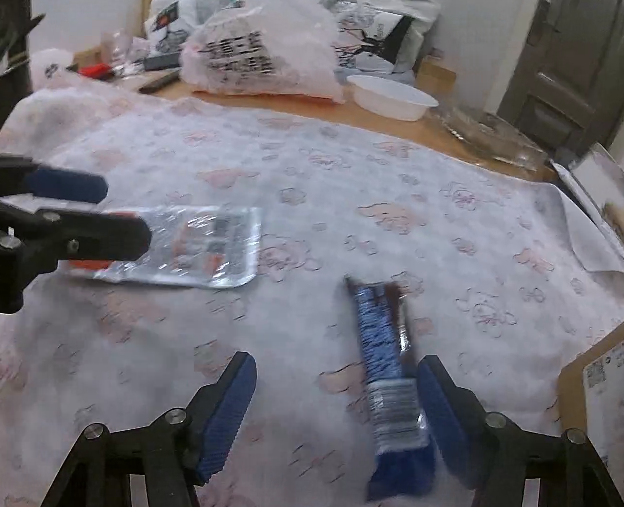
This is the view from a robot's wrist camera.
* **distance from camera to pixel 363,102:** 0.393 metres
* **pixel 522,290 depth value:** 0.181 metres
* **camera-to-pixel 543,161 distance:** 0.353 metres
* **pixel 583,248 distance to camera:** 0.227 metres
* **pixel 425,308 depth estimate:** 0.160 metres
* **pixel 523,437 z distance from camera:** 0.053 metres
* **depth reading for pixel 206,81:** 0.361 metres
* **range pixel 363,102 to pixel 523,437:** 0.434 metres
